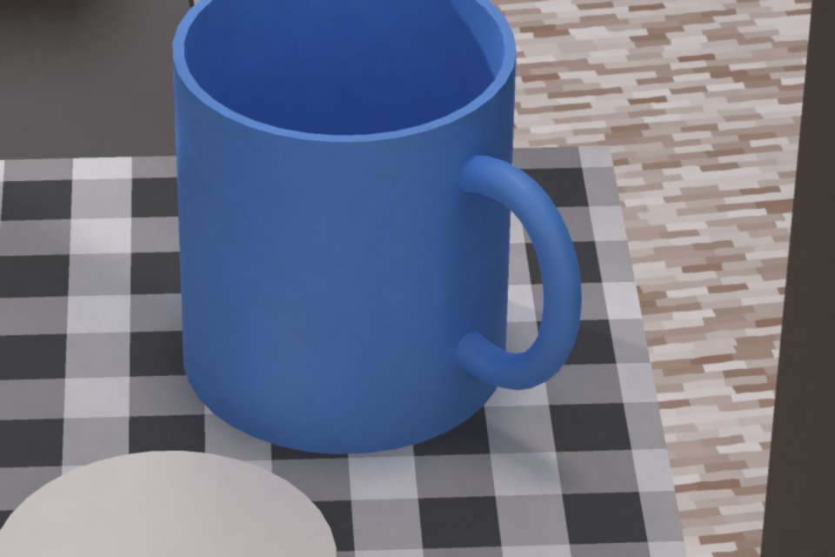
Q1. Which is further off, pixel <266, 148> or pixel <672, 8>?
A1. pixel <672, 8>

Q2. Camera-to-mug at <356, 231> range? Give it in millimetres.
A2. 893mm

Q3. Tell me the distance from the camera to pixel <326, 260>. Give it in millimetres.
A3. 898mm

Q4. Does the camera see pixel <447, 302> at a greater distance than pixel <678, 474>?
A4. no

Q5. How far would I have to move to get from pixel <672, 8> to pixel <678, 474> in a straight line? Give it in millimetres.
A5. 560mm

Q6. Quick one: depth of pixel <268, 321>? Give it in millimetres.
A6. 915mm

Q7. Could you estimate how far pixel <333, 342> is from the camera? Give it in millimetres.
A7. 914mm

